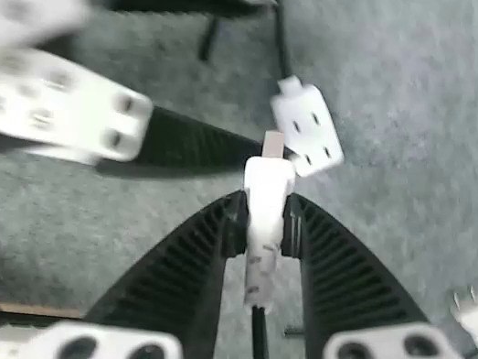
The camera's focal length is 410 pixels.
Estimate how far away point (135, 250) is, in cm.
26.0
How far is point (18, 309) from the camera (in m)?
0.259
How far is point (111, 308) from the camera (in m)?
0.078
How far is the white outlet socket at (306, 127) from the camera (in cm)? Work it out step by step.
Real size ≈ 5.8 cm
Edge pixels: (286, 78), (324, 170)
Size in pixels = √((324 - 286)² + (170 - 78)²) = 100 px
Depth = focal length × real size / size in pixels = 410 × 5.8 / 100 = 23.8 cm
